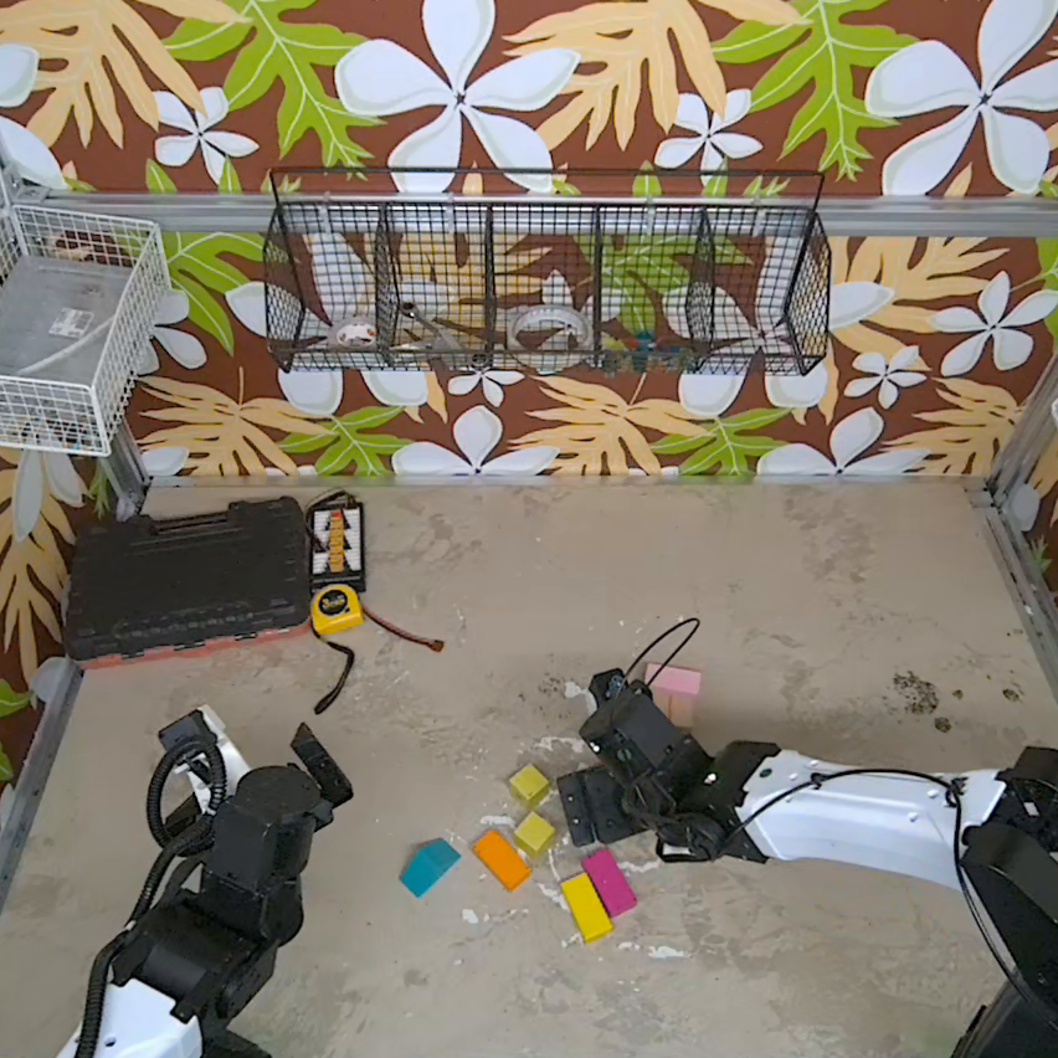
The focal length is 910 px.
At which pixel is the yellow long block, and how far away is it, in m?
(587, 908), 0.866 m
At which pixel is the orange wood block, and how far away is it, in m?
(489, 846), 0.902 m
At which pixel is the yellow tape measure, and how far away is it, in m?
(335, 609), 1.066 m
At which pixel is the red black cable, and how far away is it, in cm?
(436, 643), 106.6 cm
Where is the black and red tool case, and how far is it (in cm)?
(137, 584), 106.5 cm
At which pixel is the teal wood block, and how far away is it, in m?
(432, 862), 0.881 m
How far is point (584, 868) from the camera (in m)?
0.896
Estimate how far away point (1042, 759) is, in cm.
51.2
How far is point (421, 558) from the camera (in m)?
1.150
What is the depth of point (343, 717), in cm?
100.8
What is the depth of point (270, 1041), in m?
0.802
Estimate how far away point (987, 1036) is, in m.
0.599
